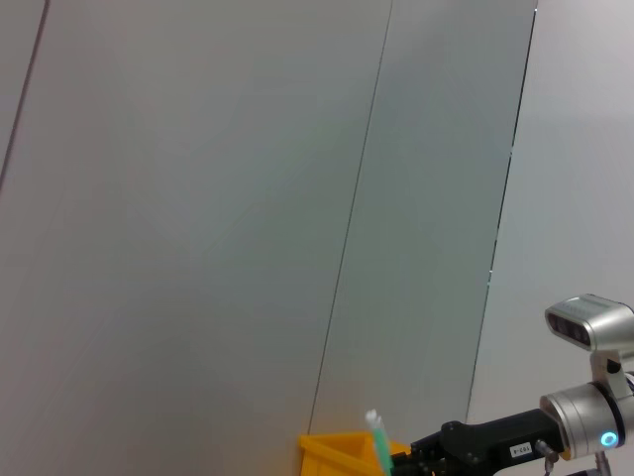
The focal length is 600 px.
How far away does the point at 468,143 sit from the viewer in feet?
3.07

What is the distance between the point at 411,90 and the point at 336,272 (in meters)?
0.27

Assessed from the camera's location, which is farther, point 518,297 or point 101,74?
point 518,297

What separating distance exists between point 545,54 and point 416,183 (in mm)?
426

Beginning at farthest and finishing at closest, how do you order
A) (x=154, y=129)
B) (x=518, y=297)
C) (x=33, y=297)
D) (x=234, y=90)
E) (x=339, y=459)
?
1. (x=518, y=297)
2. (x=339, y=459)
3. (x=234, y=90)
4. (x=154, y=129)
5. (x=33, y=297)

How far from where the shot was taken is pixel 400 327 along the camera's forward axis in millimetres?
843

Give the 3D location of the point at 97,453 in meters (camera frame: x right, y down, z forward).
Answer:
(-0.177, 0.178, 0.509)

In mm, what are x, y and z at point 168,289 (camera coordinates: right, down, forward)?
(-127, 44, 544)

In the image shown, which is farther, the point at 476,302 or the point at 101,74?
the point at 476,302

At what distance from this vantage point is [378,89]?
0.75 m

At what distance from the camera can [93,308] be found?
1.612 ft

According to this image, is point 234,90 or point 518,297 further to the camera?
point 518,297

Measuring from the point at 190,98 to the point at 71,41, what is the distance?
0.11m

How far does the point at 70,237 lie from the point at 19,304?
6.2cm

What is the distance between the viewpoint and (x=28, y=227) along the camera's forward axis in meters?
0.45

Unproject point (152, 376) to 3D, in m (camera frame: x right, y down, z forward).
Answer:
(-0.141, 0.121, 0.541)

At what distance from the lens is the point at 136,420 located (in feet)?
1.75

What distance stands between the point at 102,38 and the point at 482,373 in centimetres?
80.2

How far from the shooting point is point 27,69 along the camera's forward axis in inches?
17.09

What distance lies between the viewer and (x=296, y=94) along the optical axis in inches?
25.29

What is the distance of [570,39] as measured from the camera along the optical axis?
1044 millimetres

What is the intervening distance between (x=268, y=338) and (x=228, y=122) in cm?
23.2

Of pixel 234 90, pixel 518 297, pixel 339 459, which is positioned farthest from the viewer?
pixel 518 297
